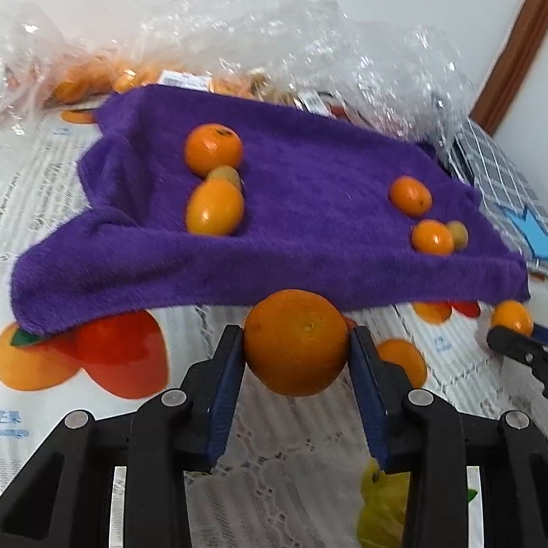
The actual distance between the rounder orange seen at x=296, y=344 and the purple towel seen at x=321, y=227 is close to 145 mm.
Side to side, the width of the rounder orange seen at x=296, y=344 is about 36 mm.
